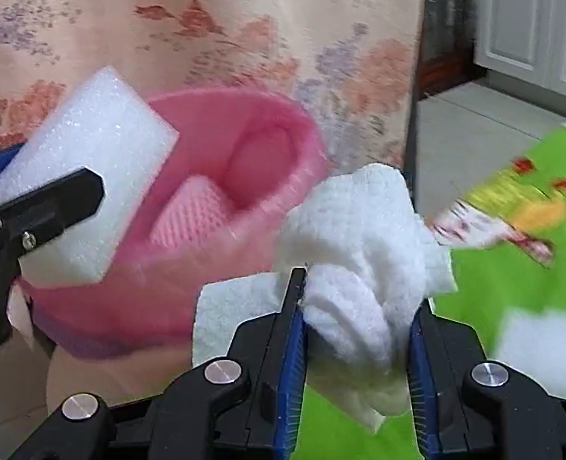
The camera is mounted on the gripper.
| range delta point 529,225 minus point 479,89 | -1.6 metres |
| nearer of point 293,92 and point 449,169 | point 293,92 |
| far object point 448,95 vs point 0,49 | point 448,95 |
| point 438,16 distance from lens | 1.9 metres |
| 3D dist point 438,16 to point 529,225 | 1.9 metres |
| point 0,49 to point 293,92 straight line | 0.3 metres |
